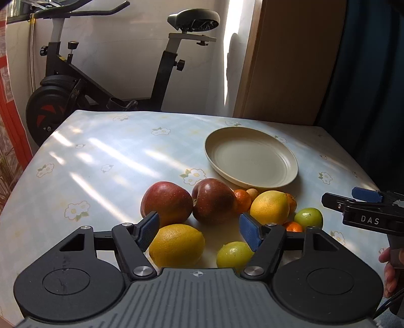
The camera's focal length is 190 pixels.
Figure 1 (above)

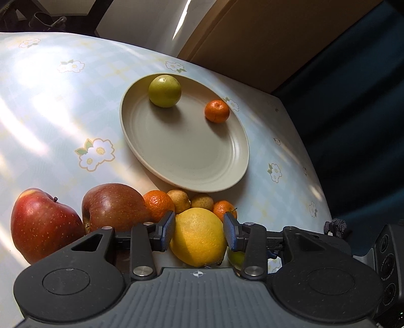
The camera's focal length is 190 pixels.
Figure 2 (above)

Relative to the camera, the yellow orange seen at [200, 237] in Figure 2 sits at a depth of 0.15 meters.
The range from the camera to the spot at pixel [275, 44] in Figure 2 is 0.38 meters.
